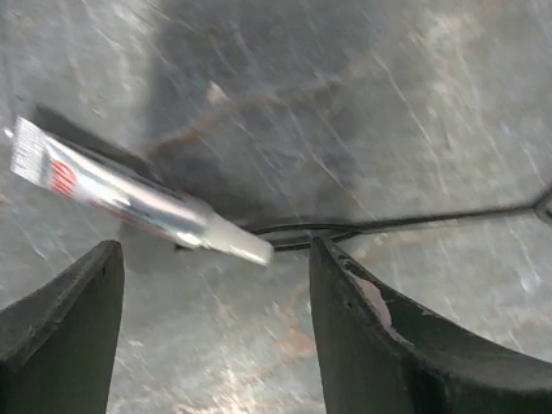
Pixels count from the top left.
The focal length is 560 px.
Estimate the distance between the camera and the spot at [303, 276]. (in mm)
157 millimetres.
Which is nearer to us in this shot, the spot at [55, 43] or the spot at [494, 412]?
The spot at [494, 412], by the look of it.
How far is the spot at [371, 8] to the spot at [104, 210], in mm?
83 millimetres or so.
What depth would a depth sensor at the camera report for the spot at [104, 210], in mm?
Estimated at 147 millimetres.
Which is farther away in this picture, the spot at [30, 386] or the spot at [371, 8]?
The spot at [371, 8] is the more distant one.
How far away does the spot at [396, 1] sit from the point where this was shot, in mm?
About 125 millimetres.
